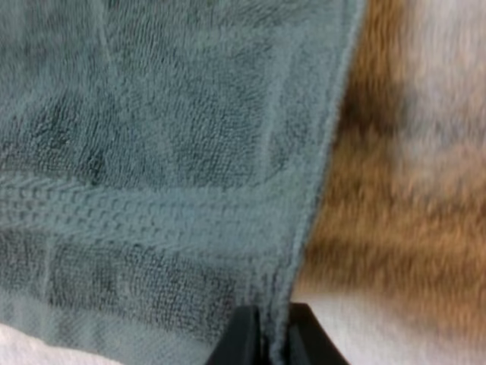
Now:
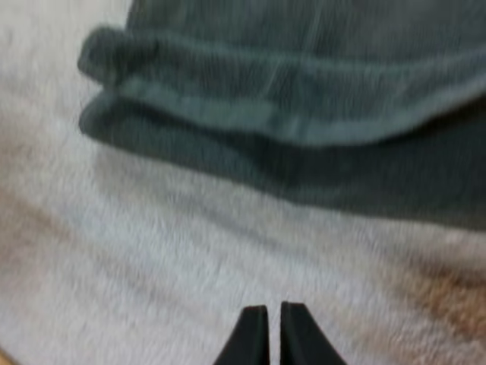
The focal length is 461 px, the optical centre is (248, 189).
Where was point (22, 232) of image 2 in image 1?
out of view
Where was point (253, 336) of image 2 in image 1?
on the gripper
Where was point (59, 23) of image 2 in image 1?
out of view
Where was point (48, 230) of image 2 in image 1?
out of view
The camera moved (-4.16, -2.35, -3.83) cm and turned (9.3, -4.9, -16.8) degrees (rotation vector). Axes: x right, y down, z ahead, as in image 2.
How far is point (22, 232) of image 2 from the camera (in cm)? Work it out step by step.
Same point in image 1: out of view, so can't triangulate
Depth by eye ≈ 37.3 cm
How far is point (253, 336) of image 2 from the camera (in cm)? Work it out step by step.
Same point in image 1: it moves with the camera, so can't triangulate
Depth by eye ≈ 8.3 cm
